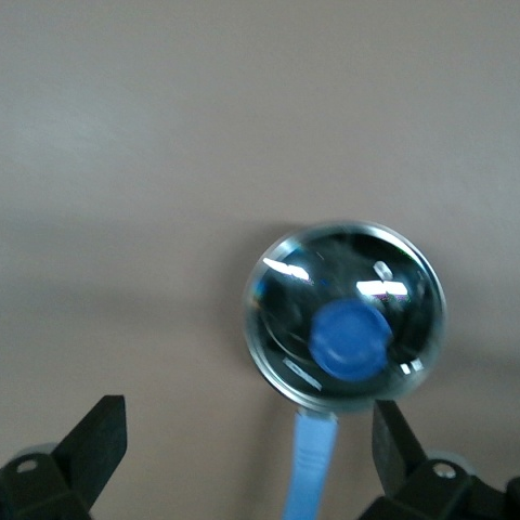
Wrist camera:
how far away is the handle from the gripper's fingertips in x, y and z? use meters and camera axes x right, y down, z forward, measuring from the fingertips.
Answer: (0.043, 0.122, 0.217)
